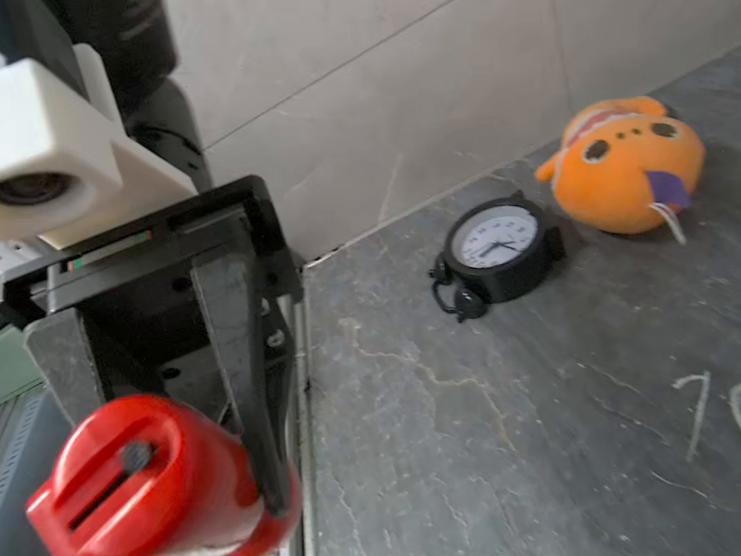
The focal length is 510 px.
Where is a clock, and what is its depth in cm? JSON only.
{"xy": [505, 244], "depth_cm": 50.8}
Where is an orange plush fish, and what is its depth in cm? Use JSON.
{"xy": [625, 166], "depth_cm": 42.4}
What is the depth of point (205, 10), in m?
0.580
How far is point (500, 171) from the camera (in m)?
0.637
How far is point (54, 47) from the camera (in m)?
0.124
